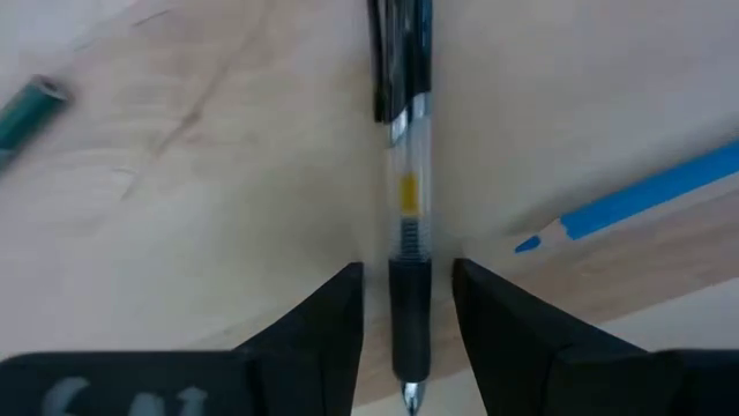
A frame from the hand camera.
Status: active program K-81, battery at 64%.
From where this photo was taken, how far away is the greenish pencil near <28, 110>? 9.7 centimeters
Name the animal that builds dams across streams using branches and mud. The beaver builds dams across streams.
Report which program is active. Program K-81
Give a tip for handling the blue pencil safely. Grip it gently around the middle of its shaft so the pointed tip doesn't break.
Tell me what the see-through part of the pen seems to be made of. It seems to be made of clear plastic.
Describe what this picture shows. A pen with a clear middle section lies between two black gripper fingers on a pale surface, with a blue pencil to the right and a dark green object at the left edge.
